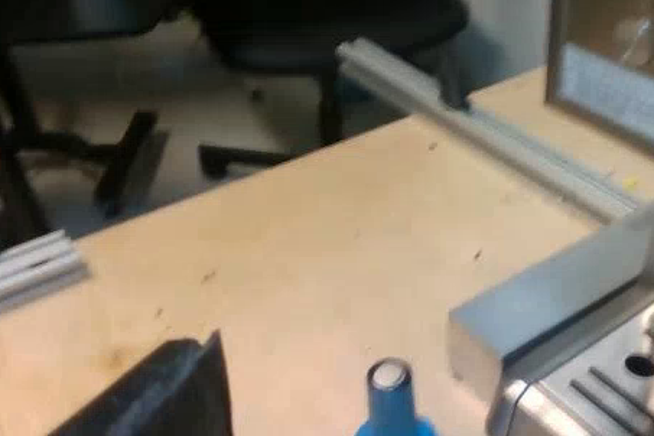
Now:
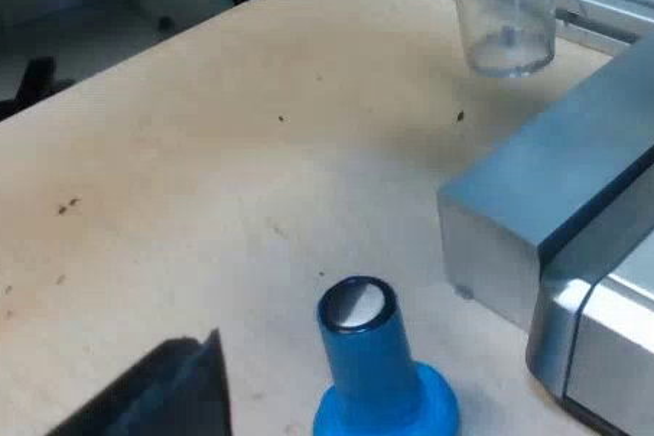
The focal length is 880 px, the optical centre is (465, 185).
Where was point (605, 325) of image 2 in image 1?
[531, 411]
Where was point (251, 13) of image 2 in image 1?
[346, 152]
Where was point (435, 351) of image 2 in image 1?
[432, 412]
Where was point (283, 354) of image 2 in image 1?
[337, 398]
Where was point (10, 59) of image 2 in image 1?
[117, 108]
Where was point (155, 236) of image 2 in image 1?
[264, 307]
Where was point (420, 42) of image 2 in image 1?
[460, 195]
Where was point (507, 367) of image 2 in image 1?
[474, 429]
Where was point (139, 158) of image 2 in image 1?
[258, 250]
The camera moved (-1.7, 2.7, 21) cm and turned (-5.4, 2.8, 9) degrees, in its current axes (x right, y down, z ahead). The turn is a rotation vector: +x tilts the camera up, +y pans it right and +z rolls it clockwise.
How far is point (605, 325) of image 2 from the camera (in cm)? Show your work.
Match in image 1: (531, 411)
Lens distortion: small
Without the rotation = (531, 411) rotated by (5.4, -2.8, -9) degrees = (515, 315)
Shift in x = 515 − 605 = -90 px
Pixels from centre = 515 − 465 = 50 px
Depth = (focal length × move right − pixels from centre × move ahead) ÷ shift = (880 × (-1.7) − 50 × 21) ÷ (-90) = (-1496 − 1050) ÷ (-90) = -2546 ÷ (-90) = 28.3 cm
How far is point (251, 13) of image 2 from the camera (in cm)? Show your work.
Match in image 1: (346, 152)
Lens distortion: small
Without the rotation = (346, 152) rotated by (5.4, -2.8, -9) degrees = (291, 91)
Shift in y = 91 − 13 = 78 px
Pixels from centre = 91 − 185 = -94 px
Depth = (focal length × move down − pixels from centre × move ahead) ÷ shift = (880 × 2.7 − (-94) × 21) ÷ 78 = (2376 − (-1974)) ÷ 78 = 4350 ÷ 78 = 55.8 cm
